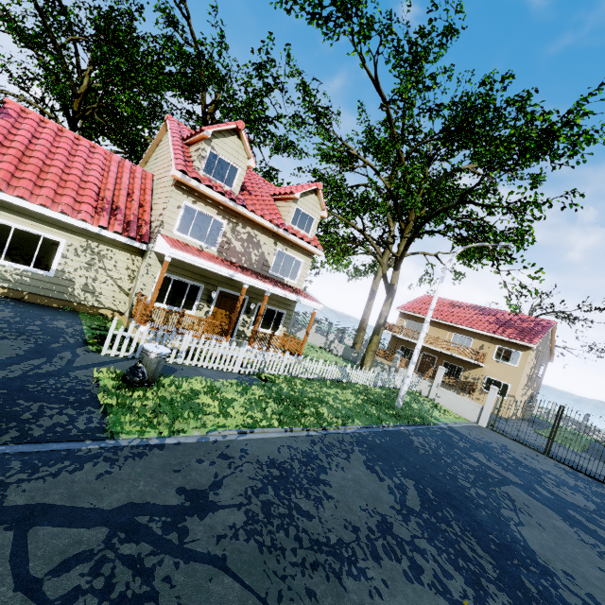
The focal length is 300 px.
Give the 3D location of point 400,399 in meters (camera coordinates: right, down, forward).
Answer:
(4.66, 4.62, 14.42)

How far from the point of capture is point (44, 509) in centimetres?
356

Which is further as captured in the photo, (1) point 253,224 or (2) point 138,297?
(1) point 253,224

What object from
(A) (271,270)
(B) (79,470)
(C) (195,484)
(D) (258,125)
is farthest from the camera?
(D) (258,125)

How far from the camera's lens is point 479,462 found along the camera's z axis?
1110 cm

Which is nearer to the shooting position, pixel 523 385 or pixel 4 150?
pixel 4 150

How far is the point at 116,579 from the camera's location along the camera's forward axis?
309 cm

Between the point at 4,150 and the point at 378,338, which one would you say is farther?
the point at 378,338

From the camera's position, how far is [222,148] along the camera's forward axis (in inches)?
500

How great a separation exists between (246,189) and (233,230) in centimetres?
244

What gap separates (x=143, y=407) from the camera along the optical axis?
640cm

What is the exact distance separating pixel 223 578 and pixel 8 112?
15.6 meters

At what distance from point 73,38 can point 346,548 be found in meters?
32.5

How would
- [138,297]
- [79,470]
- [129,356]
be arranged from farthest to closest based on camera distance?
1. [138,297]
2. [129,356]
3. [79,470]

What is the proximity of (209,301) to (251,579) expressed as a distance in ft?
36.8

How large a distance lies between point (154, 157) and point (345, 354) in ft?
66.6

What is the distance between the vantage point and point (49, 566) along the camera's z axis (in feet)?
9.83

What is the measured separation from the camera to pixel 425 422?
14.1 meters

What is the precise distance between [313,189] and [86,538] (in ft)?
51.7

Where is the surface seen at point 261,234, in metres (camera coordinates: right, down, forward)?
(-2.01, -3.30, 14.77)

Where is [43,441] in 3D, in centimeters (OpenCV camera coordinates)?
(-397, 214, 464)

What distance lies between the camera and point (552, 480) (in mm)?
12078

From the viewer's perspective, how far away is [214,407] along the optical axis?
7719 mm
